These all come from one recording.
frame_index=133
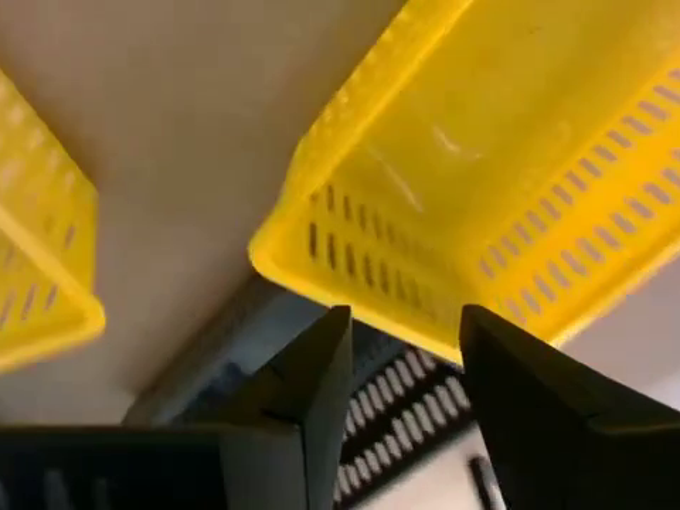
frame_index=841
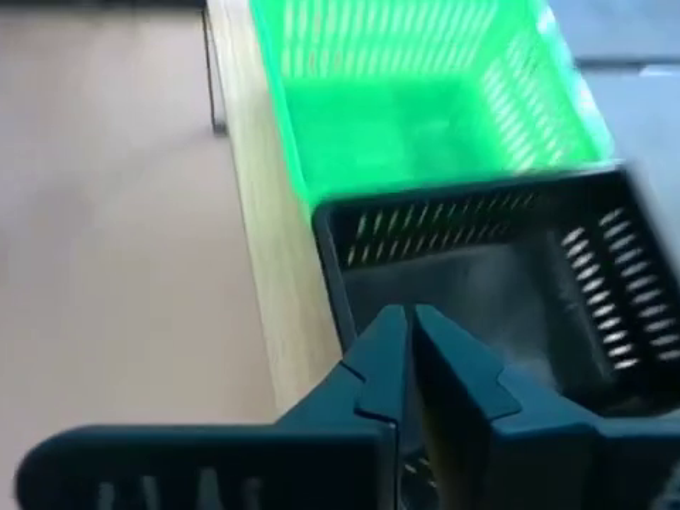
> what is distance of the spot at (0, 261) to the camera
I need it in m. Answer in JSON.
{"estimate_m": 0.345}
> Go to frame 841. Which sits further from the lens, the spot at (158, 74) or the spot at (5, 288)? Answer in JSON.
{"estimate": "spot at (158, 74)"}
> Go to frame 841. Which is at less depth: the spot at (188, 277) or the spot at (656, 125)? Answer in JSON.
{"estimate": "spot at (188, 277)"}
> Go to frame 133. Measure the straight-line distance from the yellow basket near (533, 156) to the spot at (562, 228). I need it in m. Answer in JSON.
{"estimate_m": 0.030}
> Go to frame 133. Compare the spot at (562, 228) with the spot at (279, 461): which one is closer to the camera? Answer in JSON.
{"estimate": "spot at (279, 461)"}
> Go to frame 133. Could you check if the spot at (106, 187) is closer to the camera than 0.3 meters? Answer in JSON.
{"estimate": true}
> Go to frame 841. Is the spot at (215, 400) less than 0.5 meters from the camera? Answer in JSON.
{"estimate": true}
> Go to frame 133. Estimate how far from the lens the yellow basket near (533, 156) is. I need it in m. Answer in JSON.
{"estimate_m": 0.175}
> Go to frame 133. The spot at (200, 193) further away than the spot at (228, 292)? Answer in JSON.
{"estimate": false}
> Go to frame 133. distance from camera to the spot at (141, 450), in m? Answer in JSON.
{"estimate_m": 0.035}
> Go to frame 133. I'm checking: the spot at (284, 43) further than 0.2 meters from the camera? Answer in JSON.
{"estimate": false}
